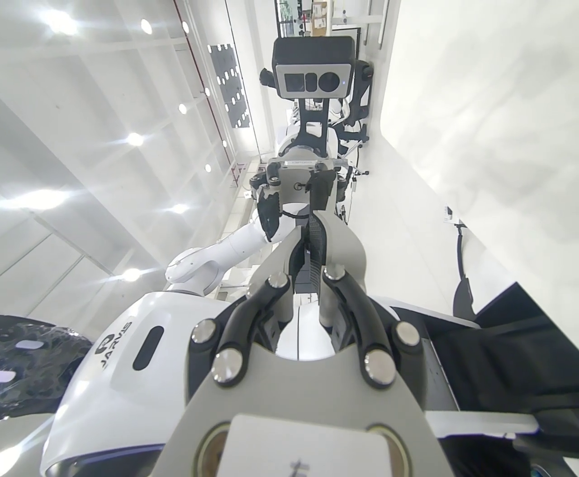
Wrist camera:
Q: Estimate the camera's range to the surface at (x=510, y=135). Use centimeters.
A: 21.9cm
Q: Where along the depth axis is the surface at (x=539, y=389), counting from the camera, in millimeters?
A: 429mm
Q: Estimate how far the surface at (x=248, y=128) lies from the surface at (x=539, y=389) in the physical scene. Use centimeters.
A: 806.8cm
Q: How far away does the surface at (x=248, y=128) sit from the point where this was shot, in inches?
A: 280.2in
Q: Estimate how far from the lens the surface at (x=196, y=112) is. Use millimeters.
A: 5909mm
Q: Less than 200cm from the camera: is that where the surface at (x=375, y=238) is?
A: No
